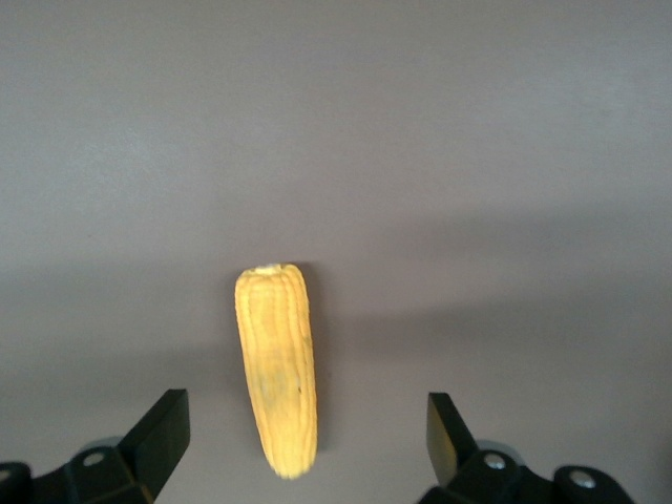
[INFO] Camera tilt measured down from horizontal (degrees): 80 degrees
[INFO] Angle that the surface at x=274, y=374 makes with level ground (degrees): 6 degrees
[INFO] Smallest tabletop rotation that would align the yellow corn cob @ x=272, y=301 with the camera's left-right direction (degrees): 85 degrees
